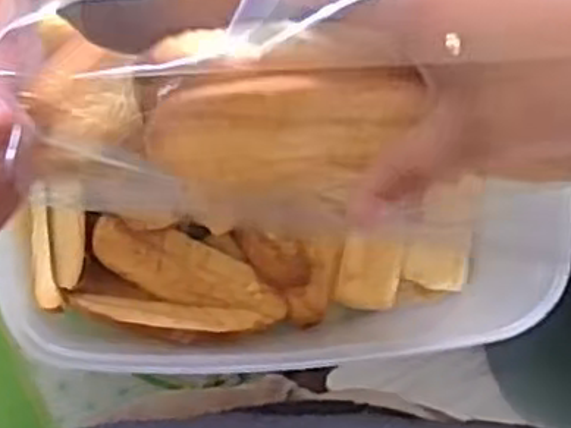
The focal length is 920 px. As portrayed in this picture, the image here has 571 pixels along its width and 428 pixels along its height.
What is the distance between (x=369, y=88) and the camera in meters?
0.301

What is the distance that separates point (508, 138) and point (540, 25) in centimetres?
3.2

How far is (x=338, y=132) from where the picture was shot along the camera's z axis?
1.031 feet

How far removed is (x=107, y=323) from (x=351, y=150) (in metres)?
0.327

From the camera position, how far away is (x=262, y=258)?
25.96 inches

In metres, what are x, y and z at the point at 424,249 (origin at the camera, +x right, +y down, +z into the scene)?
(0.091, 0.026, 0.681)

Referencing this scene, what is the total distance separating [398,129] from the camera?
30.8cm

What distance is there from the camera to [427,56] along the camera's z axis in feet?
0.938

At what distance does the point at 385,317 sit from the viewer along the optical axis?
0.667 meters

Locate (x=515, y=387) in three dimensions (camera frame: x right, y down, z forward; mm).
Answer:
(287, 229, 1303)

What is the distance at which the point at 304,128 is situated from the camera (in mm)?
315

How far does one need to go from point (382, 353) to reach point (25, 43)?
0.283 m

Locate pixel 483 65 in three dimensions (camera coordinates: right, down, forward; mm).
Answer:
(52, -41, 280)

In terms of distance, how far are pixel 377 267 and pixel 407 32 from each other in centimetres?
39.7

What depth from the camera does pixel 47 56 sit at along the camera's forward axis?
38.9 cm

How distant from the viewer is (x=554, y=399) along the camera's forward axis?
50.27 inches
